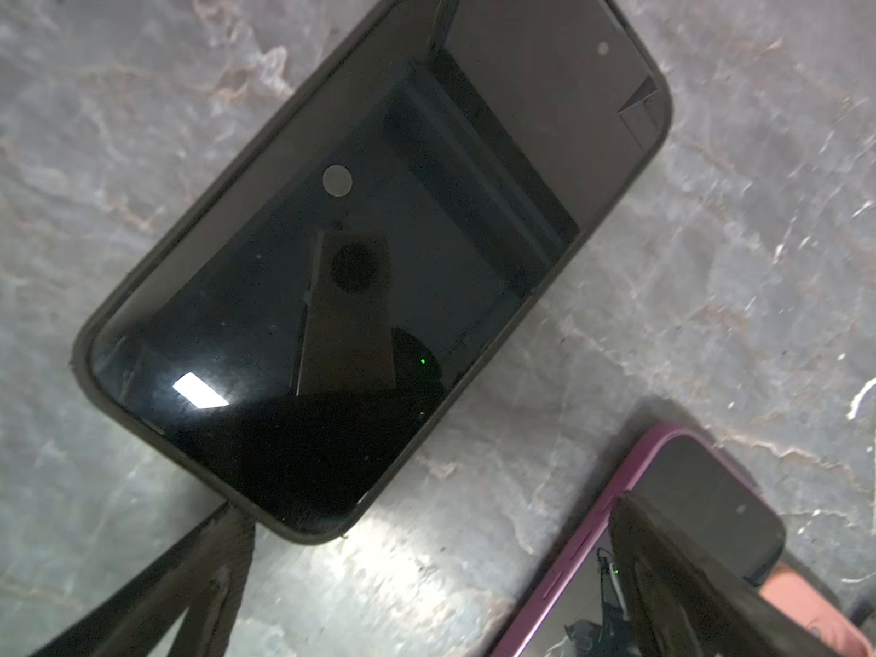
Q1. Quick check: is the phone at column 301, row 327 on the right side of the gripper?
A1. Nope.

Q2. Tell me whether the phone needs to go down or up in the image to reach the pink case at column 560, row 573.
A2. Down.

Q3. For the pink case at column 560, row 573, the stationary target, which direction must the phone be moved horizontally in the image?
A3. Right.

